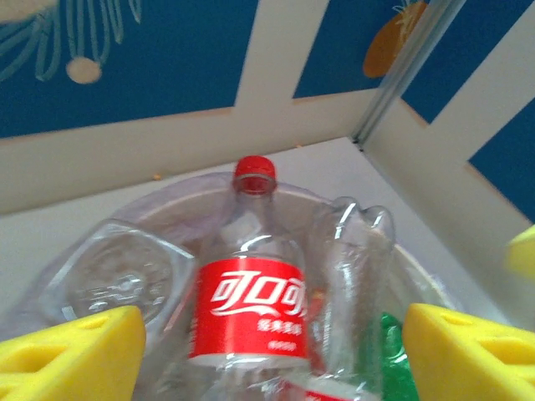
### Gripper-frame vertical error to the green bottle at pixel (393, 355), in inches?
down by 4.4

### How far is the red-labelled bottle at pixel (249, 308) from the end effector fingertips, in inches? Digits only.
2.6

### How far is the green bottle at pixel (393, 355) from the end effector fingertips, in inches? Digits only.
6.2

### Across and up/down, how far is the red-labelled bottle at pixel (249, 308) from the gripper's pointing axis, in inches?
left by 0.4 / down by 1.6

